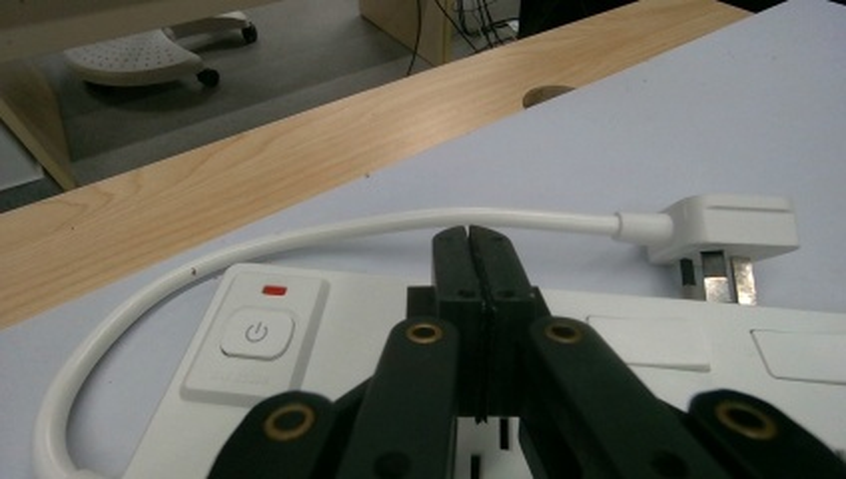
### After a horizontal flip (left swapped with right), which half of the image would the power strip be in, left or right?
right

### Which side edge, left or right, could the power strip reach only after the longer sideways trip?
right

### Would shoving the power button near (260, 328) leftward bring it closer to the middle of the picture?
no

